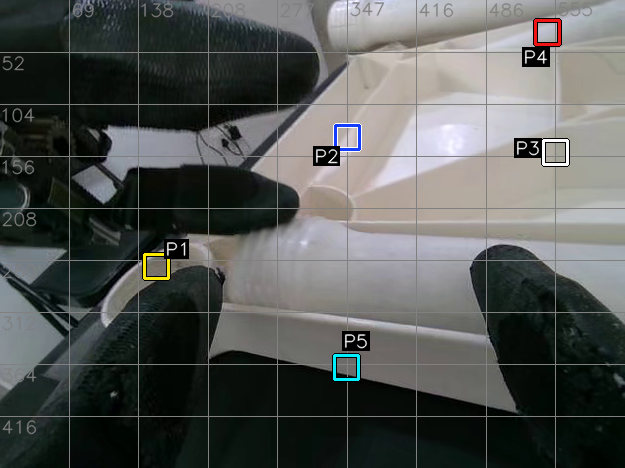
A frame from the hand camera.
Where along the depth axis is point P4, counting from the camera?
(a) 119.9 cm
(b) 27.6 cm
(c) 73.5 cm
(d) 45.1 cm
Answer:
b
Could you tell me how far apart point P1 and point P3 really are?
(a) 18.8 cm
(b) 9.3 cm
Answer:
a
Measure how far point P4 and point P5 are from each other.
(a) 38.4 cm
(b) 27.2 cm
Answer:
b
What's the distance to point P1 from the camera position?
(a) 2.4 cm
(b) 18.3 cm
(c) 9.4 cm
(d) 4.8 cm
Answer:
b
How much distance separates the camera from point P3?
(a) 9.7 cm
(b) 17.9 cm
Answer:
b
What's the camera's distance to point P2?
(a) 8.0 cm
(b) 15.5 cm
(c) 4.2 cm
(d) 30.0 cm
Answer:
d
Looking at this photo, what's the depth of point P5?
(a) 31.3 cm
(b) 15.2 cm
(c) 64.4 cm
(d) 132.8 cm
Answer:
b
